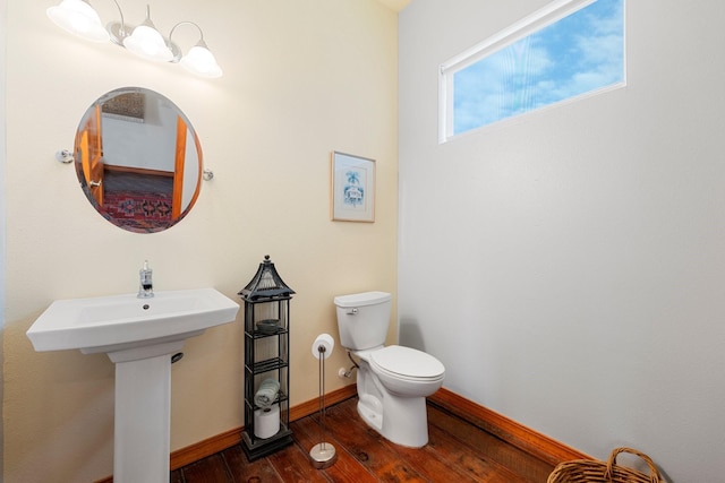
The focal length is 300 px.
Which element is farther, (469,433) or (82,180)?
(469,433)

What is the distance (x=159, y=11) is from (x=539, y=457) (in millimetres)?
2858

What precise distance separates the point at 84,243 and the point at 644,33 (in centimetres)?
251

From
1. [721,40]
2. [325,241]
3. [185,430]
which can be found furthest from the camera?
[325,241]

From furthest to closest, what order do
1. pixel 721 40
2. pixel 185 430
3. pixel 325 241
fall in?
pixel 325 241
pixel 185 430
pixel 721 40

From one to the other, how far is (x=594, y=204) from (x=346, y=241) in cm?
139

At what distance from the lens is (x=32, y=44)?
118 centimetres

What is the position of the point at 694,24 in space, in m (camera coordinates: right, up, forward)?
(1.26, 0.83, 1.15)

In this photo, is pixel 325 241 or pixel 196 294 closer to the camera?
pixel 196 294

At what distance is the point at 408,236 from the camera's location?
234 cm

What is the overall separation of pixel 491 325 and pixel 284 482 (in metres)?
1.34

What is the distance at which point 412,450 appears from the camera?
1600 mm

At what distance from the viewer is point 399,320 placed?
2.42 meters

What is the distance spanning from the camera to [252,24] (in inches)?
66.6

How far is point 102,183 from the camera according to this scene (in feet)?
4.32

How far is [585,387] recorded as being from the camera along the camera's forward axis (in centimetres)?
143

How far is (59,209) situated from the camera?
1233 millimetres

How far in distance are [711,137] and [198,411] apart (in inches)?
98.3

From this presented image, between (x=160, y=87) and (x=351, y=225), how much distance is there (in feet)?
4.22

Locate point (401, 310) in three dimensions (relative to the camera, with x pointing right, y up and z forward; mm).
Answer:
(308, -545, 2393)

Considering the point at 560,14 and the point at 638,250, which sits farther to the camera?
the point at 560,14

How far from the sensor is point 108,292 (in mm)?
1321

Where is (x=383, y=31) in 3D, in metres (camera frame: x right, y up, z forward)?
(0.16, 1.61, 2.32)
